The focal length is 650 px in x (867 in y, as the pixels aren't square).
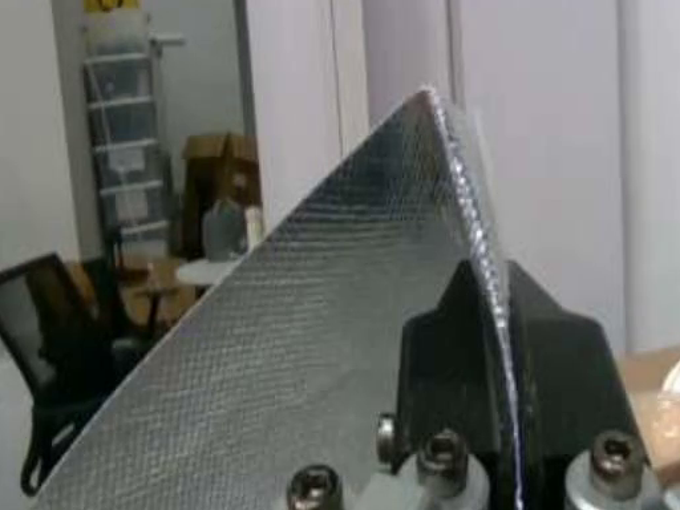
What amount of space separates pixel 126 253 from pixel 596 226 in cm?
333.2

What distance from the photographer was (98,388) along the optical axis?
2.10 m

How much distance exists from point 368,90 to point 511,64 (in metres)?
0.33

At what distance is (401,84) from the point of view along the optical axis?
1.37 metres

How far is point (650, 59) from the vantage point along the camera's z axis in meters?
1.37

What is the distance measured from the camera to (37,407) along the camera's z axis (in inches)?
79.50

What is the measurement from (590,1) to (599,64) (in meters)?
0.11

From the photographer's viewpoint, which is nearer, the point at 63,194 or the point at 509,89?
the point at 509,89

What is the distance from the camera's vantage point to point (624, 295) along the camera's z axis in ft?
4.88

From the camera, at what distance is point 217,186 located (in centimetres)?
470.2

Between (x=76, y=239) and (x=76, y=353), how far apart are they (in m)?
1.46

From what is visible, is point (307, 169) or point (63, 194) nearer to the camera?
point (307, 169)

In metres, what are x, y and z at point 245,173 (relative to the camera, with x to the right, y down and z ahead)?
(-0.621, -0.412, 4.553)

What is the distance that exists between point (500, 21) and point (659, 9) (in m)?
0.35

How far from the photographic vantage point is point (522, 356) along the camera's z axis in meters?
0.11

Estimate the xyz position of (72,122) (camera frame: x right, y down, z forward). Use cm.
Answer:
(-140.6, -52.7, 371.5)

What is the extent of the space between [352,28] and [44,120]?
9.077 ft

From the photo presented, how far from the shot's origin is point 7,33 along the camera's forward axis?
3.51 meters

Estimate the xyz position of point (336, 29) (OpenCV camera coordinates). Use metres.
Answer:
(-0.001, -0.315, 1.233)

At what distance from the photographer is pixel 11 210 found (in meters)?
3.54
